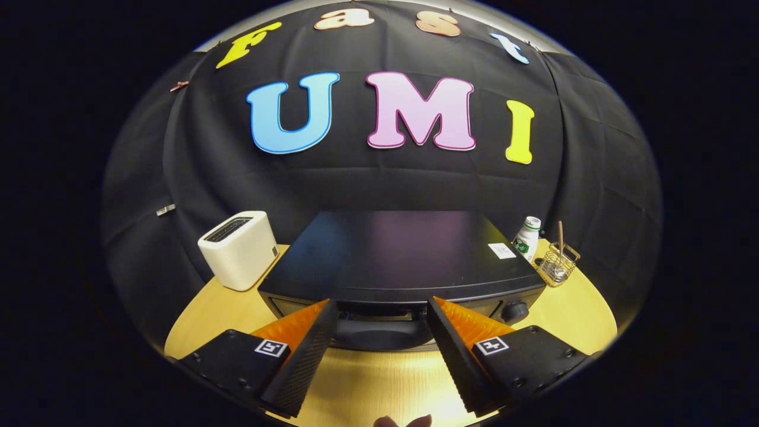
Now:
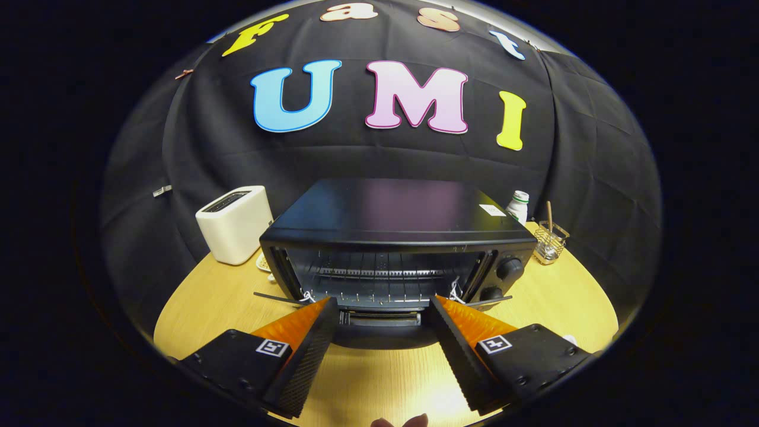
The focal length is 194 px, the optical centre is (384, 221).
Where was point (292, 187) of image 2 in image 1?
[296, 211]
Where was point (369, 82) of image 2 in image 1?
[370, 97]
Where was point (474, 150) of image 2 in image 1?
[482, 167]
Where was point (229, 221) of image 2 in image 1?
[231, 250]
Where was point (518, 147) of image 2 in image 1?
[528, 160]
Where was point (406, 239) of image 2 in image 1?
[404, 303]
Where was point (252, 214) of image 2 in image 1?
[255, 242]
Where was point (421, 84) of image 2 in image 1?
[424, 97]
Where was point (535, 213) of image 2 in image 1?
[545, 227]
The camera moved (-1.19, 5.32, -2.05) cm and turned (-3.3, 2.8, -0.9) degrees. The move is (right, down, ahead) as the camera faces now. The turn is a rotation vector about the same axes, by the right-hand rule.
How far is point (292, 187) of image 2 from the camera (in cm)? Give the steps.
In image 1: (296, 211)
Lens distortion: too large to triangulate
Estimated depth: about 62.7 cm
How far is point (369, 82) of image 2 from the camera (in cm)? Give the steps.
In image 1: (370, 97)
Lens distortion: too large to triangulate
Estimated depth: about 47.5 cm
